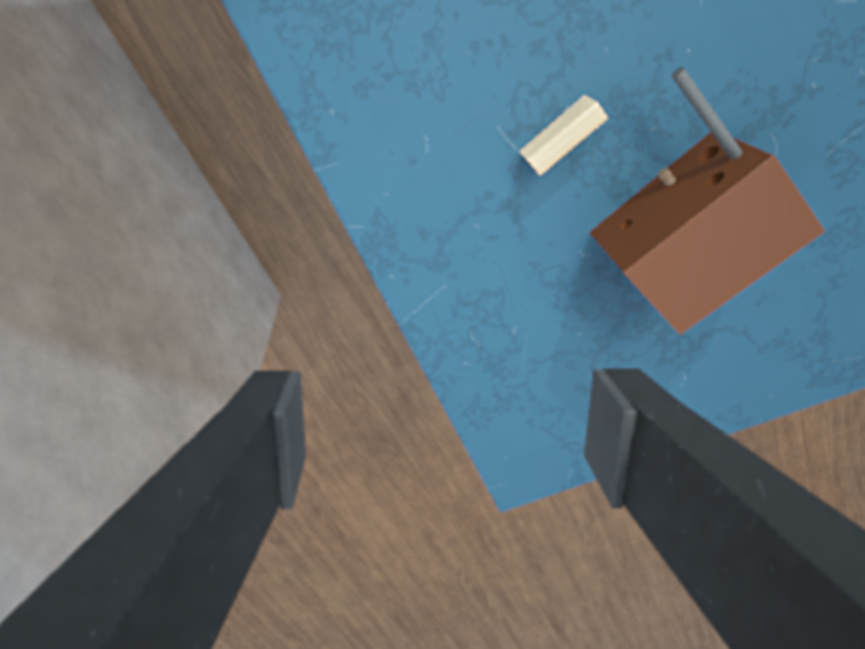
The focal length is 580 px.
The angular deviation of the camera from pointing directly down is 31°.
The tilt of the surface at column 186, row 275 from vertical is 0°.
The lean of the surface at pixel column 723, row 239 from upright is 90°.
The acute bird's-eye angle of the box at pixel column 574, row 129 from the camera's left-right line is 41°.
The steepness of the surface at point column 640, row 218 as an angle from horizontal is 89°.
